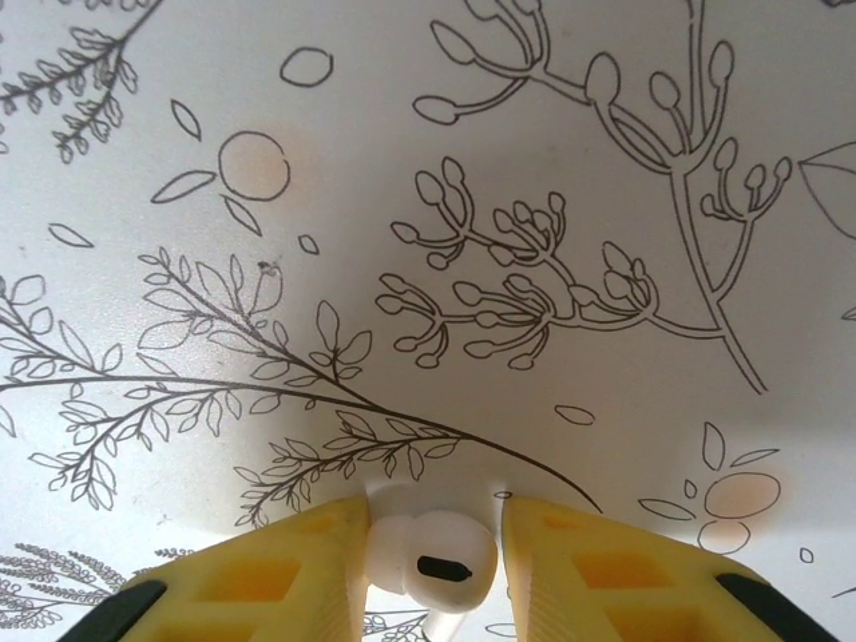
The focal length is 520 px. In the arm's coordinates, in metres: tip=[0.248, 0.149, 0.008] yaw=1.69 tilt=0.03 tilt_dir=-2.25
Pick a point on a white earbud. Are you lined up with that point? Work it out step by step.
White earbud: at (401, 535)
Where the gripper would land: (438, 519)
Offset right in the image: about -0.007 m
Offset up in the image: about 0.002 m
Image right, in the arm's axes = (cos(yaw), sin(yaw)) = (cos(1.69), sin(1.69)) = (-0.119, 0.993)
Image up, in the arm's axes = (-sin(yaw), cos(yaw)) = (-0.993, -0.119)
Move = offset right * image right + offset up * image up = -0.007 * (-0.119, 0.993) + 0.002 * (-0.993, -0.119) = (-0.001, -0.007) m
Target = tip + move = (0.248, 0.149) + (-0.001, -0.007) = (0.247, 0.142) m
Length of the move = sqrt((-0.001)^2 + (-0.007)^2) = 0.007 m
Lined up (within 0.02 m)? 0.007 < 0.02, so yes
